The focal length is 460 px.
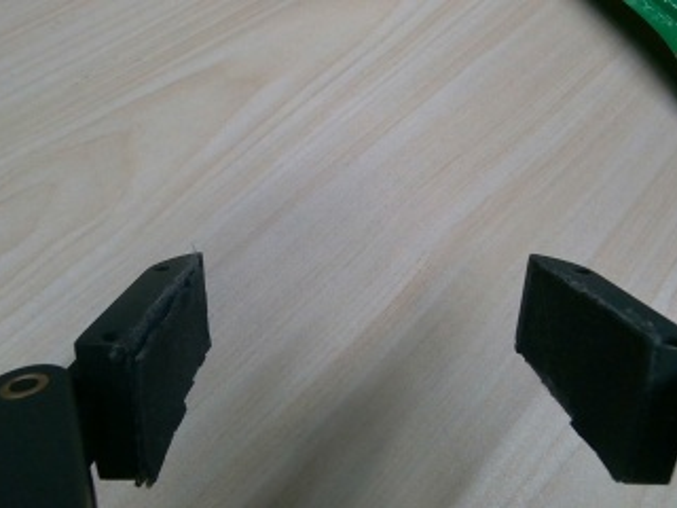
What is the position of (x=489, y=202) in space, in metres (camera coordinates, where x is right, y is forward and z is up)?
(0.053, 0.164, 0.018)

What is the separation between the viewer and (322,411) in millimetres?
130

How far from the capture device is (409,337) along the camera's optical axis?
5.55 inches

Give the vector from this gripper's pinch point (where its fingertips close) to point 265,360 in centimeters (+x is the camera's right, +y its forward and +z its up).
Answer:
(-2.7, 2.0, -2.4)

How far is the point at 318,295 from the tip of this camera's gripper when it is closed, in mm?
33

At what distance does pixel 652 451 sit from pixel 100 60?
0.677ft

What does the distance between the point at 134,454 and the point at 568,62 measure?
21.4cm

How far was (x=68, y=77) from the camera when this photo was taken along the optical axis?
17.2 cm

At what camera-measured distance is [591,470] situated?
5.09 inches

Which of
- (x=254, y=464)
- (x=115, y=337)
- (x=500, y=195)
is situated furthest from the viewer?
(x=500, y=195)

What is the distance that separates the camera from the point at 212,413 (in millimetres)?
127

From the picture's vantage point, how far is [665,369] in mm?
66

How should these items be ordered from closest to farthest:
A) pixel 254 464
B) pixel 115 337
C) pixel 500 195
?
pixel 115 337
pixel 254 464
pixel 500 195

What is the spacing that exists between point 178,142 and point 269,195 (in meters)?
0.040

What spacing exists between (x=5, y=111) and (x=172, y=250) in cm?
8.7

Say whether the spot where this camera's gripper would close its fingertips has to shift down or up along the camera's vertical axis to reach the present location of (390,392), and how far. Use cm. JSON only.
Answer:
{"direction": "down", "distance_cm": 3.3}

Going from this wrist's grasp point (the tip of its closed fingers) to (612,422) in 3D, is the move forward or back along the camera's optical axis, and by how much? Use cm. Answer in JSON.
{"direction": "back", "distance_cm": 3.9}

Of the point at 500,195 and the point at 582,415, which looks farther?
the point at 500,195

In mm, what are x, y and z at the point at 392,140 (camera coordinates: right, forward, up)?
(20, 172, 42)

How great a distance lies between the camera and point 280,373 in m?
0.133

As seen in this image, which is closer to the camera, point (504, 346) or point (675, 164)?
point (504, 346)

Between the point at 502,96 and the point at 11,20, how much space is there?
0.202 meters

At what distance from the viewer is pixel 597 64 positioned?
0.198 metres

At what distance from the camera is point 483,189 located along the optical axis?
0.166 meters

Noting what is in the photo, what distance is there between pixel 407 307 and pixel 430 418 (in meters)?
0.033

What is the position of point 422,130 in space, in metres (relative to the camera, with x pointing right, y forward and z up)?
(0.032, 0.175, 0.047)

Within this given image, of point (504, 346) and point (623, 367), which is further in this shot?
point (504, 346)
